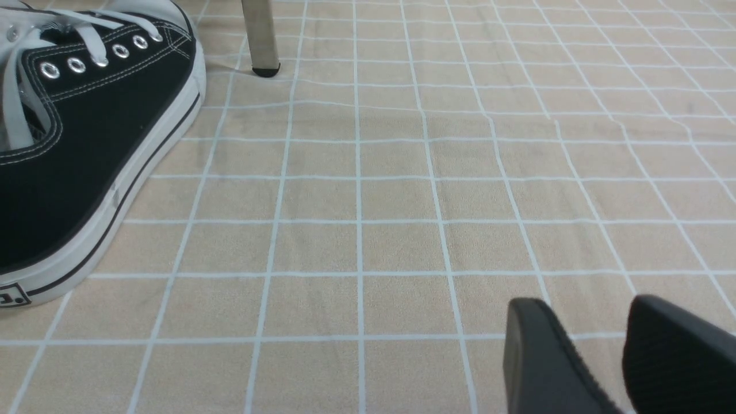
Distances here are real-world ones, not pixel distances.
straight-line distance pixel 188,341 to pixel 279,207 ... 4.1 inches
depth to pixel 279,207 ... 13.1 inches
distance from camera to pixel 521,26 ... 21.1 inches
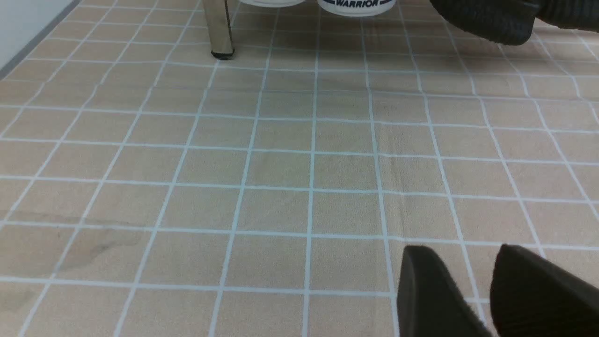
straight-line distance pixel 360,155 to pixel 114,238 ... 7.0 inches
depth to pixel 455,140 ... 13.2 inches
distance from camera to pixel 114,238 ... 10.2 inches
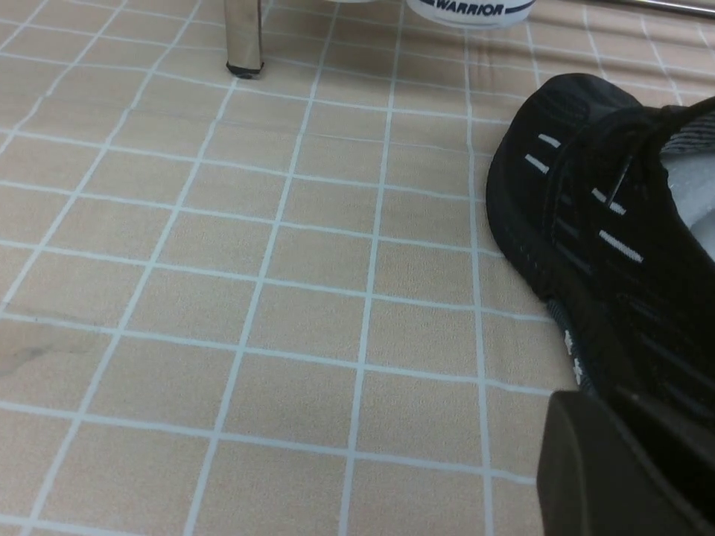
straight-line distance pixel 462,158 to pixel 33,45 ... 10.7 inches
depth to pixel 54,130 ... 13.9 inches
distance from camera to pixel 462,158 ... 14.9 inches
